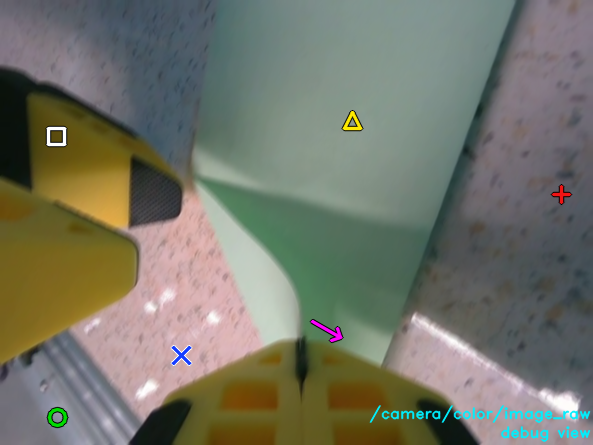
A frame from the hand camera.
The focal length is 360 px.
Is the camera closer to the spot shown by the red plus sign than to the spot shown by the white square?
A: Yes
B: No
A: Yes
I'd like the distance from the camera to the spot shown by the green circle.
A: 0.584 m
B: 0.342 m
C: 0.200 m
B: 0.342 m
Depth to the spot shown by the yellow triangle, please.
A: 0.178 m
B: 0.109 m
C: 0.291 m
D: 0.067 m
B: 0.109 m
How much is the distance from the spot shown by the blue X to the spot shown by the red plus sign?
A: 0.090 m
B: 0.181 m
B: 0.181 m
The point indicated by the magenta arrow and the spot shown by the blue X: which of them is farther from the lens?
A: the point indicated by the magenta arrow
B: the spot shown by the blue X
B: the spot shown by the blue X
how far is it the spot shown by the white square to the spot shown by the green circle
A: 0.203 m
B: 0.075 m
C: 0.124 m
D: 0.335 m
D: 0.335 m
